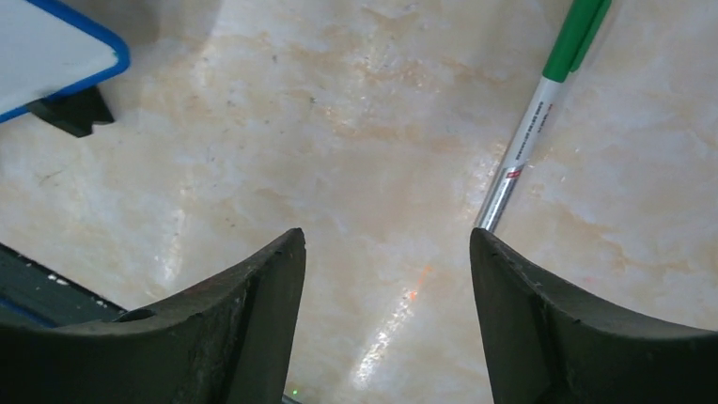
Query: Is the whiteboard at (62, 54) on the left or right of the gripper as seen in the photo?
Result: left
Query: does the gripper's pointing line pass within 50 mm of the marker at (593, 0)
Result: no
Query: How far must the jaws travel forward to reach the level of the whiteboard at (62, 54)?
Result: 97 mm
